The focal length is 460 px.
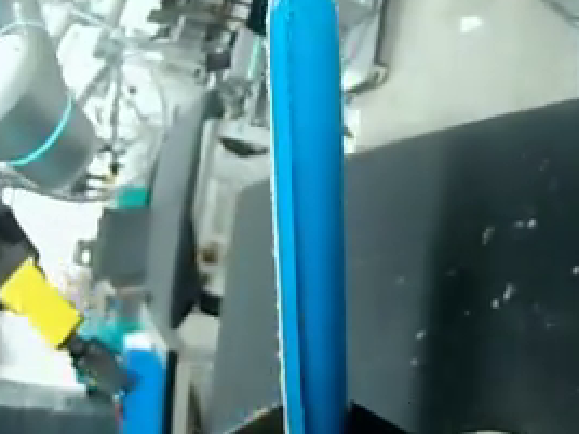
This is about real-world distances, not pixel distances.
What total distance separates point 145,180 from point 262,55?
3.969 ft

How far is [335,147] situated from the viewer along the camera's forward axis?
7.6 cm

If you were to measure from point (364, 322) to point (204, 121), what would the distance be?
1.05 m

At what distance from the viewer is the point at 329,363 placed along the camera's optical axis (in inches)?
3.21

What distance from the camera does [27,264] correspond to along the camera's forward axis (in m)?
0.19

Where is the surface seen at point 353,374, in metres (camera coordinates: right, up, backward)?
(0.049, -0.124, -0.342)

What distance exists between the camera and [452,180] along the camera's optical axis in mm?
279

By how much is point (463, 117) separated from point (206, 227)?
0.83 metres

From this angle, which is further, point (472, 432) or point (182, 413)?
point (182, 413)

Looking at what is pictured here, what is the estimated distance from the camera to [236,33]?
322.4 centimetres

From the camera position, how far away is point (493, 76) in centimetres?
118.6

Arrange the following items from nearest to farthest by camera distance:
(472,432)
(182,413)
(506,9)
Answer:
(472,432) → (506,9) → (182,413)

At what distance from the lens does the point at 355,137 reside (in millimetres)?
1906

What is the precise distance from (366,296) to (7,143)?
1.153ft

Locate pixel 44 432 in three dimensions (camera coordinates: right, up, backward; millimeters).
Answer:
(-994, -837, -1484)

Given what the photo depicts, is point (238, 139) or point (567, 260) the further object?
point (238, 139)

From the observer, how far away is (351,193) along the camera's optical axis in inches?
15.64

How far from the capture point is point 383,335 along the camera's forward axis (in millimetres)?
316

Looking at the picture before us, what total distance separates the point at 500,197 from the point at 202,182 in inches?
43.20

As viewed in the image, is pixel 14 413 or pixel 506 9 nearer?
pixel 506 9

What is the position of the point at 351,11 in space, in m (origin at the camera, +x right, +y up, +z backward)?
(0.250, 0.877, -1.797)

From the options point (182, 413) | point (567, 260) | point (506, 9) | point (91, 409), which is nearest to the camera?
point (567, 260)

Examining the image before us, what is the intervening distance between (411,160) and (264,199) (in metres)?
0.31
